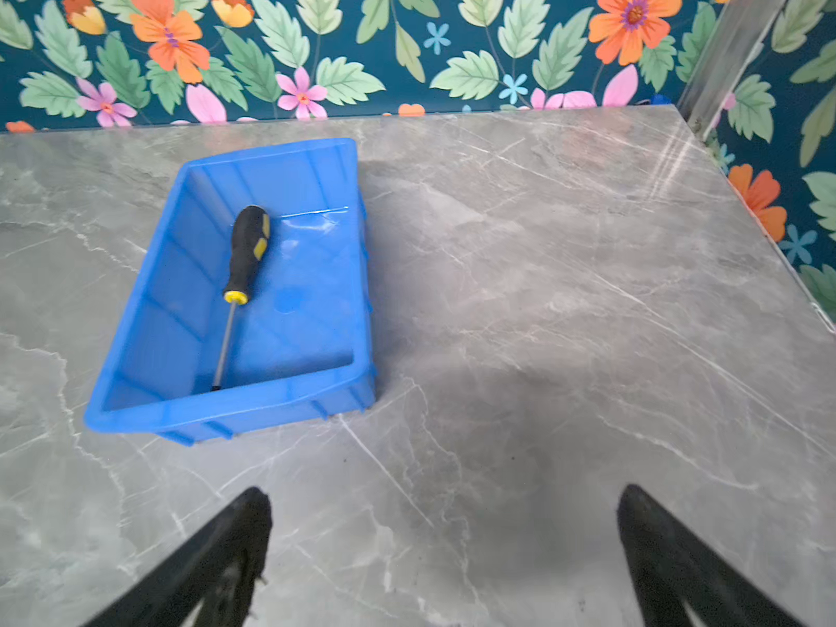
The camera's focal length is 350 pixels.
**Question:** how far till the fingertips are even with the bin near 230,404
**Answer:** 0.07 m.

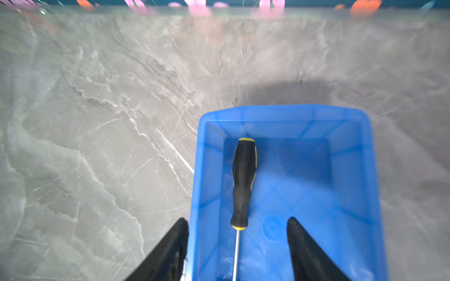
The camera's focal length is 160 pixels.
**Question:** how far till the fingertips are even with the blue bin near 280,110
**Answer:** 0.06 m.

